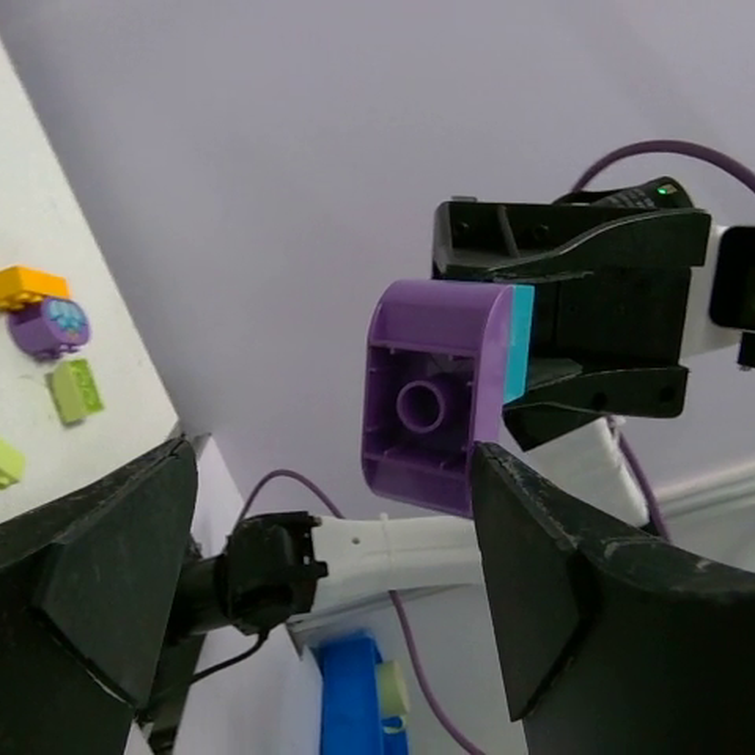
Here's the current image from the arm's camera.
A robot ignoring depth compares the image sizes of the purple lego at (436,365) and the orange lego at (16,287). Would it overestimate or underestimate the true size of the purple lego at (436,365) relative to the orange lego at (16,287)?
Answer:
overestimate
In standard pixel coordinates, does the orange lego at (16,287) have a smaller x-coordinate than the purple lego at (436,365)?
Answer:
yes
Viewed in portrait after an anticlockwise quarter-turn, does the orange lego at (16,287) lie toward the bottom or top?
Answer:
bottom
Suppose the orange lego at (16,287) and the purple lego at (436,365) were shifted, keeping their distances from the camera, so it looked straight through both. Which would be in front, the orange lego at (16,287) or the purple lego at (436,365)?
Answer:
the purple lego
